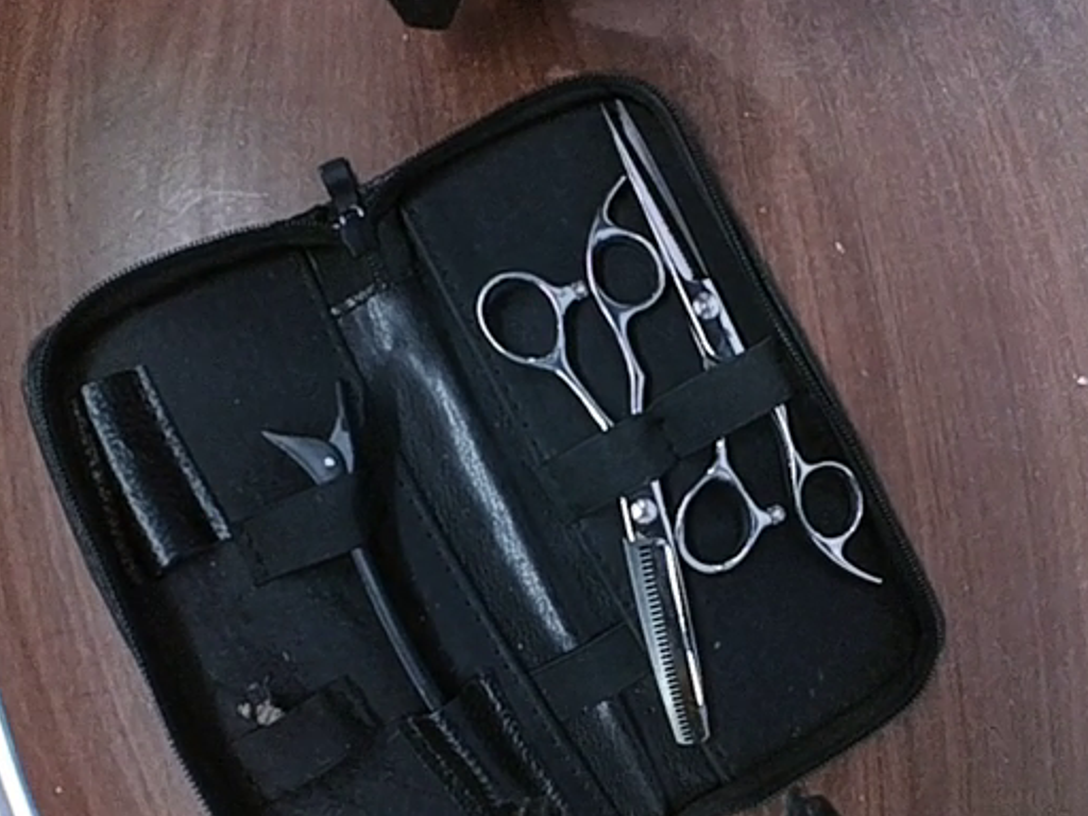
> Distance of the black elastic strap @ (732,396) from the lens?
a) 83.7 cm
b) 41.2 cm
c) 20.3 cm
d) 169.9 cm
c
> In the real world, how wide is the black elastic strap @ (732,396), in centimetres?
1.8 cm
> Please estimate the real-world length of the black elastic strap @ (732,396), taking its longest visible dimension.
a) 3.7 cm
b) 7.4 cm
b
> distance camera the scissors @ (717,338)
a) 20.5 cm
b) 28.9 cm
a
